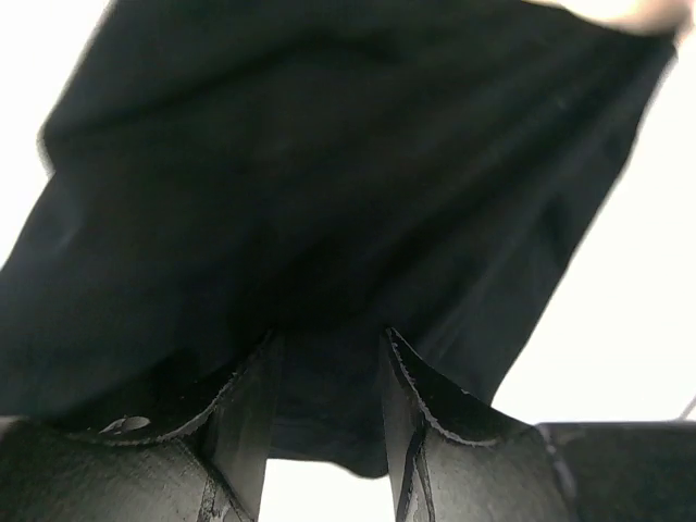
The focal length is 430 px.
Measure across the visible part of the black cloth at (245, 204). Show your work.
Physical size ≈ 16.5 cm
Opposite edges: (55, 172), (568, 259)
Size in the image = √((568 - 55)² + (259 - 172)²) = 520 px
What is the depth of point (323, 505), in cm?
18.9
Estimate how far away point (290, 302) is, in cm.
13.8
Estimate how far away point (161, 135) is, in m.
0.112
